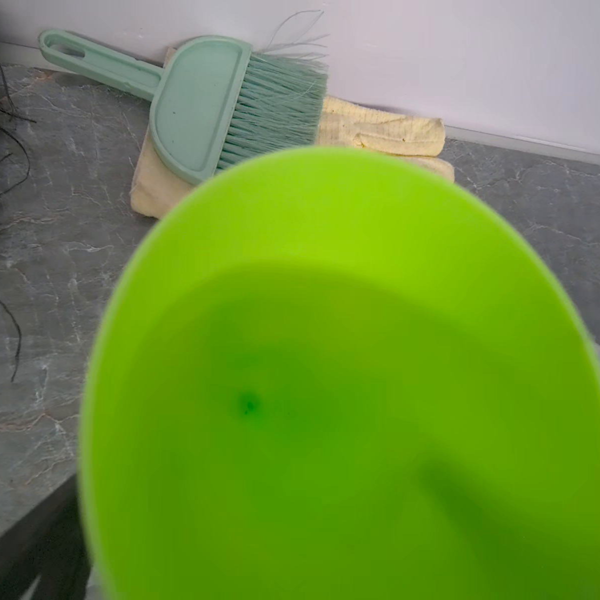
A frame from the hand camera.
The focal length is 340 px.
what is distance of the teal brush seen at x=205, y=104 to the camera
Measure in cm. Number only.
23.1
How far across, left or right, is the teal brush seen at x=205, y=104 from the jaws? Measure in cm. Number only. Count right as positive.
-3.9
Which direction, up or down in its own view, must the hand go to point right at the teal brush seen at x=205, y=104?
up
